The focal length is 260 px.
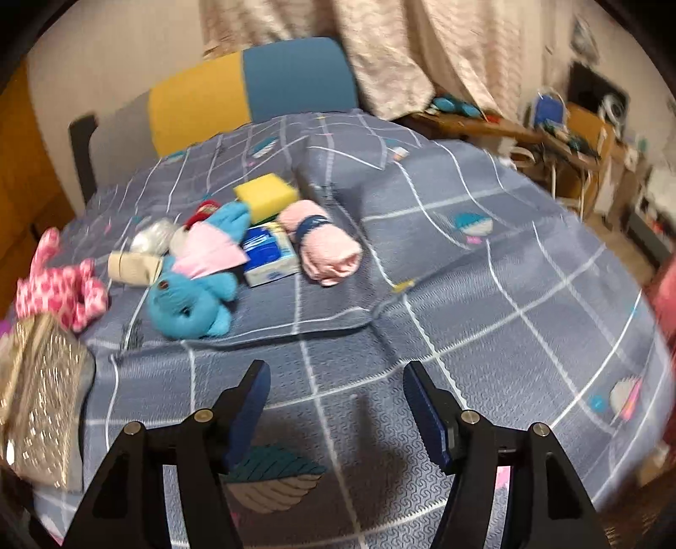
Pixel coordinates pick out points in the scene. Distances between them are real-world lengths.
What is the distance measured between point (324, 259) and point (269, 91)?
807 mm

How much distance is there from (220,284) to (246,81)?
2.759 feet

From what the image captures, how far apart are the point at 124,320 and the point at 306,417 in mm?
255

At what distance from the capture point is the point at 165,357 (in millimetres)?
208

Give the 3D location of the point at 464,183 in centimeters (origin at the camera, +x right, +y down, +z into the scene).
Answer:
(19.7, -17.1, 33.9)

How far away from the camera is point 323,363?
0.651 ft

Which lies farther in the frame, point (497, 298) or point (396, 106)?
point (396, 106)

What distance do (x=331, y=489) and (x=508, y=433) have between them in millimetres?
120

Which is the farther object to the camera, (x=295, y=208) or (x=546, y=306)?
(x=295, y=208)

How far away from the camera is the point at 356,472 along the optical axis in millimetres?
140

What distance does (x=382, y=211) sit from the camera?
0.959 ft

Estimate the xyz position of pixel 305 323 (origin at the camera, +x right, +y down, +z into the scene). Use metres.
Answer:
(-0.025, 0.023, 0.213)

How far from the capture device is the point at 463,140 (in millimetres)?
695

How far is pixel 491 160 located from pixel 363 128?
290 millimetres

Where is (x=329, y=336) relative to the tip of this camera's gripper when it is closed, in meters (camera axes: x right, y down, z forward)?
(-0.006, -0.002, 0.085)

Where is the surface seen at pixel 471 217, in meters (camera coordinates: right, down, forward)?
(0.184, -0.106, 0.309)

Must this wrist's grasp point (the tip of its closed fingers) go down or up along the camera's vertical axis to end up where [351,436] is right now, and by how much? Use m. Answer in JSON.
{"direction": "down", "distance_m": 0.059}

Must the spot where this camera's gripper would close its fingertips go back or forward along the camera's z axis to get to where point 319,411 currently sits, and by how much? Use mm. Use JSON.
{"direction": "forward", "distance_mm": 43}

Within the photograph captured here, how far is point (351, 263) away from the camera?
0.815 feet

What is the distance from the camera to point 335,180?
37.5 cm

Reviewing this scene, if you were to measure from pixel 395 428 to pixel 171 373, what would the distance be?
0.197 metres

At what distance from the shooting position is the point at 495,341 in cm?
19.2

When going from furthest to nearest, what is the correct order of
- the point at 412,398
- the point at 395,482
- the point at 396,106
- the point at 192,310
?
the point at 396,106 → the point at 192,310 → the point at 395,482 → the point at 412,398

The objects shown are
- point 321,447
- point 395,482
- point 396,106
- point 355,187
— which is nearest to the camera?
point 395,482

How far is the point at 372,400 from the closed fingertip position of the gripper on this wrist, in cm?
6.4

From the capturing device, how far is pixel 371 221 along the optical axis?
0.281 meters

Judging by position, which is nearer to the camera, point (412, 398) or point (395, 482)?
point (412, 398)
